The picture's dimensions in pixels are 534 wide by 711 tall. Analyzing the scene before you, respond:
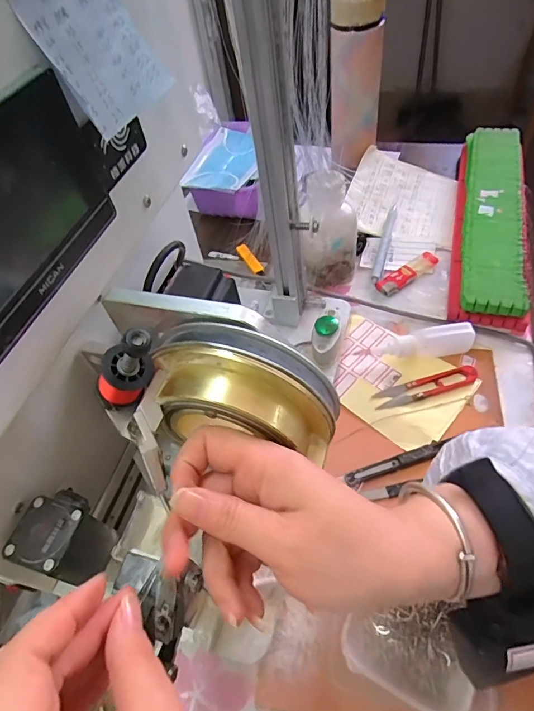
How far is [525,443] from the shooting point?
0.781 feet

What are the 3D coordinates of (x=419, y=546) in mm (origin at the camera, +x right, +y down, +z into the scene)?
(72, 91, 206)

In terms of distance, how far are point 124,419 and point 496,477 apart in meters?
0.21

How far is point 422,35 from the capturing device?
1445 mm

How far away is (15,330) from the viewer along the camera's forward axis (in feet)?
0.71

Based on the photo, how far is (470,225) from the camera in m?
0.50

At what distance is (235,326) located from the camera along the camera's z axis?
0.758ft

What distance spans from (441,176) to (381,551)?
567 millimetres

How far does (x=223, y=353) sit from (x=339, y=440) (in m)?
0.22

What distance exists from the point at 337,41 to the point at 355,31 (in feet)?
0.07

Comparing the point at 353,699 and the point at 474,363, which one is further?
the point at 474,363

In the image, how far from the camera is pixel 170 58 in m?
0.31

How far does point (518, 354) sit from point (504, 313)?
4.4 cm

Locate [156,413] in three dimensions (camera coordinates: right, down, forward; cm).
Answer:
(-6.2, 3.2, 24.0)

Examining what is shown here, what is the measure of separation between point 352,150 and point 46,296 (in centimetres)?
53.2

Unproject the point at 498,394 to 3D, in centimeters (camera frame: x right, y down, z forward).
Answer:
(22.3, 3.7, 41.6)

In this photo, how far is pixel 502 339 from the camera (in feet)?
1.46

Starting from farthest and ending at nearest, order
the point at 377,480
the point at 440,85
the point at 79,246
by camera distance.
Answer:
1. the point at 440,85
2. the point at 377,480
3. the point at 79,246

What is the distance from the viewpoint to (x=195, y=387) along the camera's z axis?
0.23 metres

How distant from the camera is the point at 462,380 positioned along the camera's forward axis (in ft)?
1.38

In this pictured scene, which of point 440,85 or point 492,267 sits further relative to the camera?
point 440,85

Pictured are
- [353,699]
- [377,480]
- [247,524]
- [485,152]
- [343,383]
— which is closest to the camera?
[247,524]
